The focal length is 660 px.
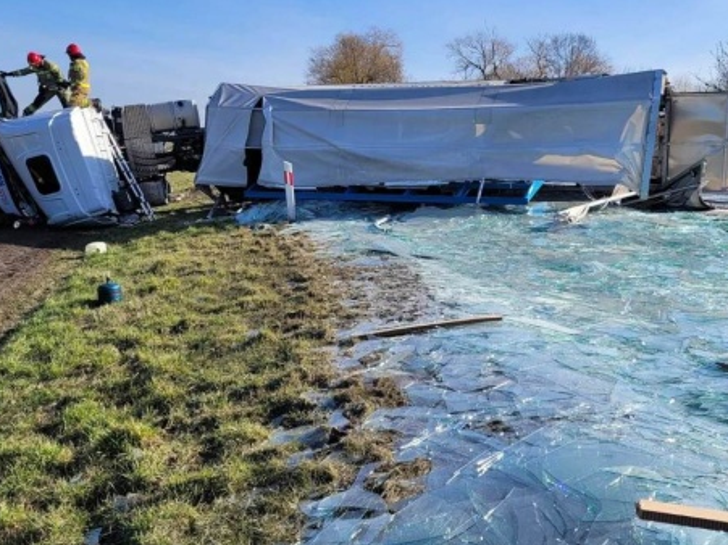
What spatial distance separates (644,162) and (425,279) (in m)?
6.24

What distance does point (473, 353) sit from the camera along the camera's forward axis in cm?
427

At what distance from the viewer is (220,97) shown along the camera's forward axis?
13.1 metres

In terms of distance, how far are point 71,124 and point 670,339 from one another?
10208 millimetres

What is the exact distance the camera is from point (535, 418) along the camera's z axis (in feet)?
10.7

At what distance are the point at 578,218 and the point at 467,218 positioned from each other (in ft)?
5.83

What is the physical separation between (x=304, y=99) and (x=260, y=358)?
8.94m

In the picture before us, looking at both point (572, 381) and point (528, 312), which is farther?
point (528, 312)

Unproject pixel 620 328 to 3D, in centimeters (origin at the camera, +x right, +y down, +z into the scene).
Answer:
(187, 40, 464)

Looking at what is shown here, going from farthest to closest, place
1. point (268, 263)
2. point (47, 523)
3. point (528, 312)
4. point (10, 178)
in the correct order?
point (10, 178) → point (268, 263) → point (528, 312) → point (47, 523)

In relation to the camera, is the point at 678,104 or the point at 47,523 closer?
the point at 47,523

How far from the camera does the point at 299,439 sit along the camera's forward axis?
3.39 meters

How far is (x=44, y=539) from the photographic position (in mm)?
2810

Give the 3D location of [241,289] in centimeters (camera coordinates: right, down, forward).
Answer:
(-123, 17, 675)

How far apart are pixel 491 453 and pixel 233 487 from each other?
1.17 meters

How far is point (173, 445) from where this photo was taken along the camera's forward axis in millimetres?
3497

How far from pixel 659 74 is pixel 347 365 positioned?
29.4 ft

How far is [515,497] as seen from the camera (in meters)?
2.60

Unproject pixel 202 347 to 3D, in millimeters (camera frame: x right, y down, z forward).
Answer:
(-1192, 559, 5005)

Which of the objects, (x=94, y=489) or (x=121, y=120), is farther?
(x=121, y=120)

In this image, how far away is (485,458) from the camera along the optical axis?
293 cm

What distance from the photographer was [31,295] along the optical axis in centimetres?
729

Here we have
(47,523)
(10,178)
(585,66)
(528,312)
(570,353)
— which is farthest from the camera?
(585,66)
